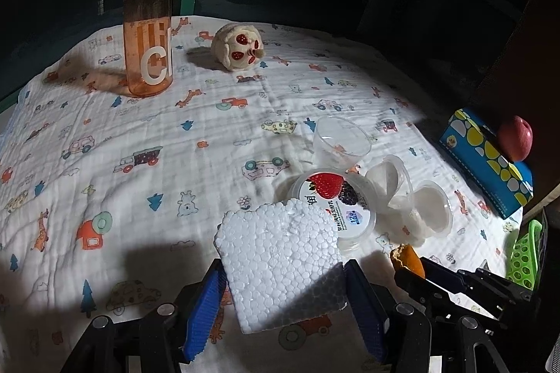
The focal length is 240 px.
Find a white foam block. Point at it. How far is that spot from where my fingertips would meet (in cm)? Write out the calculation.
Where the fingertips would meet: pixel (282, 265), depth ≈ 13.1 cm
White foam block: pixel (280, 255), depth ≈ 11.1 cm
Ahead = object depth − fingertip depth = 11.1 − 13.1 = -2.0 cm
Right of the fingertips ≈ -0.1 cm
Down from the fingertips ≈ -1.0 cm
Straight-line distance = √(ahead² + right² + down²) = √((-2.0)² + (-0.1)² + (-1.0)²) = 2.2 cm
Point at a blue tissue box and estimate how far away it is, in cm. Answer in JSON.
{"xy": [482, 161], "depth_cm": 32.1}
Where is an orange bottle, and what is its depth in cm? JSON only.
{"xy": [147, 55], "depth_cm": 23.0}
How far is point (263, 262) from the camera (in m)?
0.108
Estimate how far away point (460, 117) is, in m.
0.325
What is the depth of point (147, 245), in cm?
17.7
